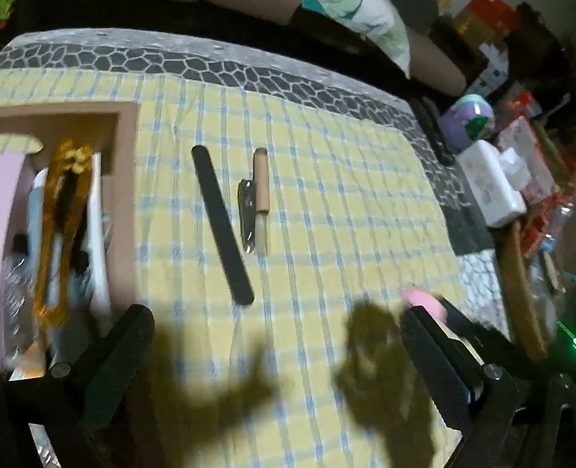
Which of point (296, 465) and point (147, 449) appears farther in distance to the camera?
point (296, 465)

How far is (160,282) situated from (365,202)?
0.852 ft

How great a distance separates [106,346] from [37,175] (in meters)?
0.218

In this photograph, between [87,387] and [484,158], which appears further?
[484,158]

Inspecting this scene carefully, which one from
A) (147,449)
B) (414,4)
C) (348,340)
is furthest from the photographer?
(414,4)

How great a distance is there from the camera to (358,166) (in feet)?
1.300

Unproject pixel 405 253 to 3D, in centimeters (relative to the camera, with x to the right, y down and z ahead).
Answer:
(15.2, 2.6, 36.2)

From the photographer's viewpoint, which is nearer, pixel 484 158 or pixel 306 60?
pixel 484 158

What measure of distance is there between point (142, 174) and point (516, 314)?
59.9 cm

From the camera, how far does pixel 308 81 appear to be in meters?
0.448

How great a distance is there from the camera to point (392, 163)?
431 mm

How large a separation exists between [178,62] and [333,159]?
25.4cm

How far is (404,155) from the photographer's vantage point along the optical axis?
0.463m

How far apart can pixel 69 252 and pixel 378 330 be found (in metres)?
0.289

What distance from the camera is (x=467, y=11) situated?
132.7 cm

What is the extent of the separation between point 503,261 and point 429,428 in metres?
0.351

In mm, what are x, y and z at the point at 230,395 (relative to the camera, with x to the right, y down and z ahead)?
(-44, 129, 207)

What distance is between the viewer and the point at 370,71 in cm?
94.5

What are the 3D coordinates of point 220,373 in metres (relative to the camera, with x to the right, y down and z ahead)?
(-0.052, 0.111, 0.212)

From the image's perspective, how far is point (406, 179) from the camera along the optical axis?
17.09 inches

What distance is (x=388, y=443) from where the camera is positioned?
9.48 inches

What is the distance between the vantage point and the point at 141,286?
0.694 ft

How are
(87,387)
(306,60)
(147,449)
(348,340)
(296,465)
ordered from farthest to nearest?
(306,60)
(348,340)
(296,465)
(147,449)
(87,387)
